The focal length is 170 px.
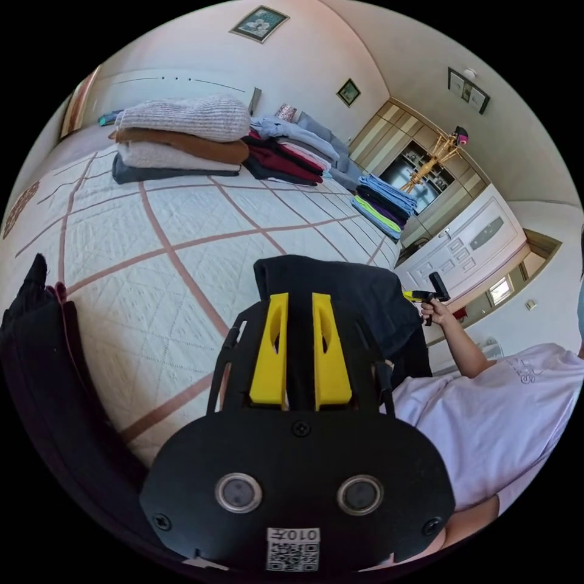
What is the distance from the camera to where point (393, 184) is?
328.6 cm

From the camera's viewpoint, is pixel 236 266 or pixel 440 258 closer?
pixel 236 266

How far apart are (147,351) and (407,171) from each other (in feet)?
17.131

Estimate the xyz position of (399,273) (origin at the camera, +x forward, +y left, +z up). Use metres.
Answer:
(2.648, -1.858, 0.442)

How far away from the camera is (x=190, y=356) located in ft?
0.603

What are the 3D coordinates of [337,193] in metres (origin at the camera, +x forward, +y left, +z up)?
(1.056, -0.305, 0.743)

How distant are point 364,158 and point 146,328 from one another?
525.8 centimetres

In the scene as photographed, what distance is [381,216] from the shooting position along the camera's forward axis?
1035mm

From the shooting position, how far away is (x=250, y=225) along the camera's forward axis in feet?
1.277

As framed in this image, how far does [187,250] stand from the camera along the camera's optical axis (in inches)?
10.46

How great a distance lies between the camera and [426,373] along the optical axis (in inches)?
19.81

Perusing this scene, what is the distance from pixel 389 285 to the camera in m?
0.529

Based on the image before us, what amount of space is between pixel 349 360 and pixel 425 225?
15.587 feet

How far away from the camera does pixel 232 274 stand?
0.286m

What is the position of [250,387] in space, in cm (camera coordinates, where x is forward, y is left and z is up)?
(6.7, 1.9, -3.8)

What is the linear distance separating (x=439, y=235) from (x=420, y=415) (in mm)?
2891

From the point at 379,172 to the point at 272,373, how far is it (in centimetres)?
507.3

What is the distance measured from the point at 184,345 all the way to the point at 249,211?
1.240 feet

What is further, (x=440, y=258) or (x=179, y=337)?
(x=440, y=258)

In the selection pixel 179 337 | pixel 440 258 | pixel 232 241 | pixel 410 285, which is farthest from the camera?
pixel 410 285

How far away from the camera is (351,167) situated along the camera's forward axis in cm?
329.0

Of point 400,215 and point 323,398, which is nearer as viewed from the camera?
point 323,398

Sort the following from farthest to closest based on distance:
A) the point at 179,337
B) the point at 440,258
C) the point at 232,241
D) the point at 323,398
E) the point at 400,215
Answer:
the point at 440,258
the point at 400,215
the point at 232,241
the point at 179,337
the point at 323,398
